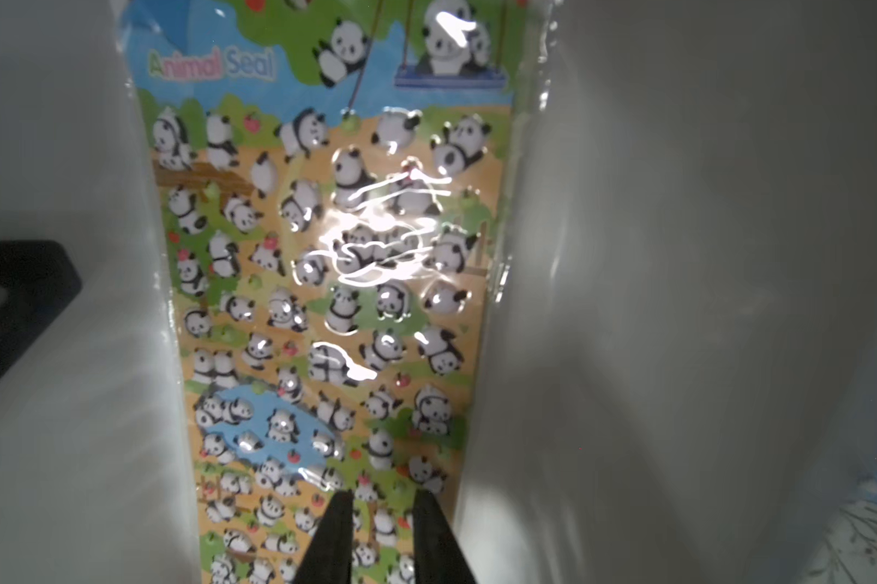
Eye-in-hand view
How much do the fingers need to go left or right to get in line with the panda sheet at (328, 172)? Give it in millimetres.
Close to 14 mm left.
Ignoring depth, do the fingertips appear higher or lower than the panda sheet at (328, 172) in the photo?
In the photo, the fingertips appear lower than the panda sheet at (328, 172).
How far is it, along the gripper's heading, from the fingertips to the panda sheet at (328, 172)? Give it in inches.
That'd be 0.9 in.
